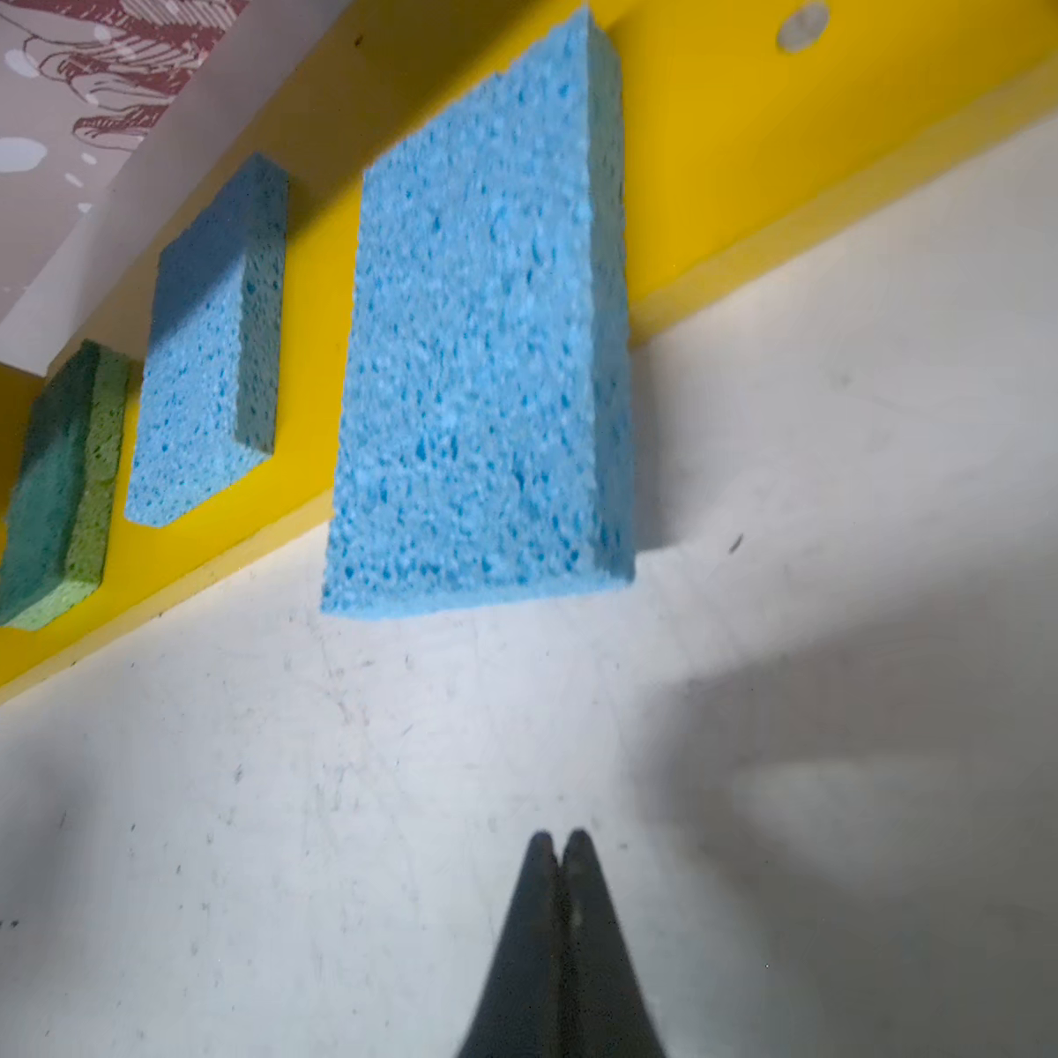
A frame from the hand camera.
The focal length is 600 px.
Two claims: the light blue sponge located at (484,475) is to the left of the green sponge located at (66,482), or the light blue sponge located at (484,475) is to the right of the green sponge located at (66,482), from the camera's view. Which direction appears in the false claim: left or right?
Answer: left
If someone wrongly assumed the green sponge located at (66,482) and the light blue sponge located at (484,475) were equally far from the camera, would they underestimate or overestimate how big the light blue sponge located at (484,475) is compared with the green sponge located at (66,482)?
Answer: overestimate
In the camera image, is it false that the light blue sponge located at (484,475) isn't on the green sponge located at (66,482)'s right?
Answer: yes
